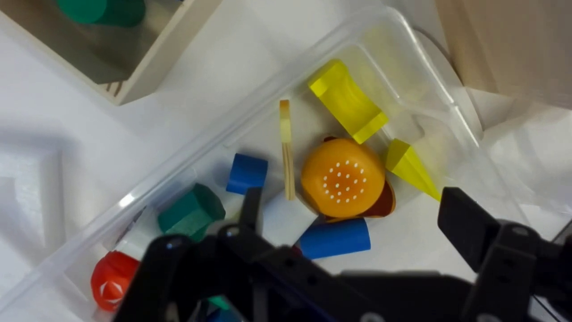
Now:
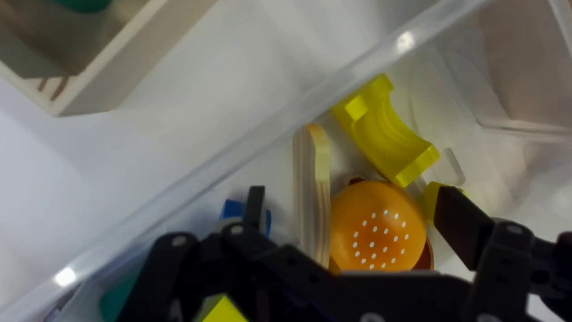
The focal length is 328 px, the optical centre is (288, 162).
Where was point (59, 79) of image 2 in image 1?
[117, 83]
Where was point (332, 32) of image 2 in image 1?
[306, 24]
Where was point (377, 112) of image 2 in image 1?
[340, 86]
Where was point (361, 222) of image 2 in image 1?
[328, 169]
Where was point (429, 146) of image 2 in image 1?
[379, 113]
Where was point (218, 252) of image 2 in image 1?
on the gripper
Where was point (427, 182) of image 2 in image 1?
[392, 138]
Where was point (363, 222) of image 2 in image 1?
[330, 170]
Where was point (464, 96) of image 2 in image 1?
[423, 67]
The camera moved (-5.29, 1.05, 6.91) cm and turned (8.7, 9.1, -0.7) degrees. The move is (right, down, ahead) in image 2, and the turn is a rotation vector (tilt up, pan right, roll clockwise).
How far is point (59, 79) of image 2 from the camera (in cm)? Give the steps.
Match in image 1: (117, 83)
Lens distortion: small
With the camera's turn undone = (117, 83) rotated by (-8.7, -9.1, 0.7) degrees = (51, 126)
Parallax in y = 126 - 79 = 47 px
Pixels from centre = 126 - 162 = -36 px
Depth = (focal length × move down - pixels from centre × move ahead) / parallax = (328 × 1.05 - (-36) × 6.91) / 47 = (344.4 - (-248.76)) / 47 = 593.16 / 47 = 12.6 cm
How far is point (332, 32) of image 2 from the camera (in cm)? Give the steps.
Match in image 1: (306, 24)
Lens distortion: small
With the camera's turn undone = (306, 24) rotated by (-8.7, -9.1, 0.7) degrees = (255, 79)
Parallax in x = 255 - 332 = -77 px
Pixels from centre = 255 - 288 = -33 px
Depth = (focal length × move right - pixels from centre × move ahead) / parallax = (328 × (-5.29) - (-33) × 6.91) / (-77) = (-1735.12 - (-228.03)) / (-77) = -1507.09 / (-77) = 19.6 cm
